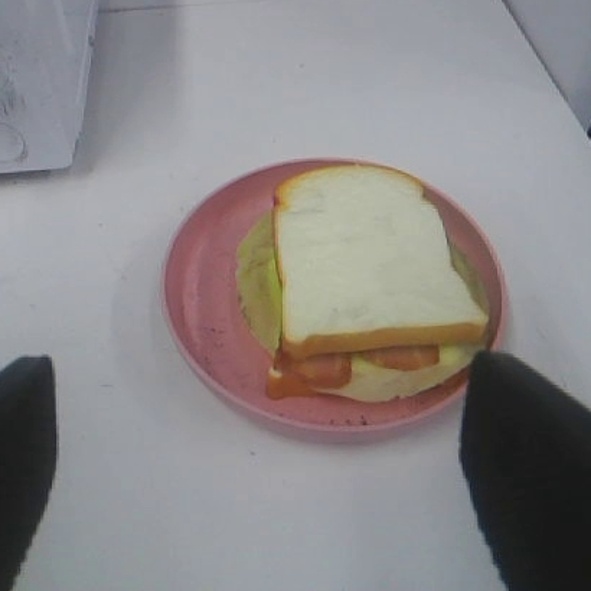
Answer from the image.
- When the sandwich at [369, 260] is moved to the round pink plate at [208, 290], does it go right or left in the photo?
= left
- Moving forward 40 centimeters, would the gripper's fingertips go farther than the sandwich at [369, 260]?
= yes
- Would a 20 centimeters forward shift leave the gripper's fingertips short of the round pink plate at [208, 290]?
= yes
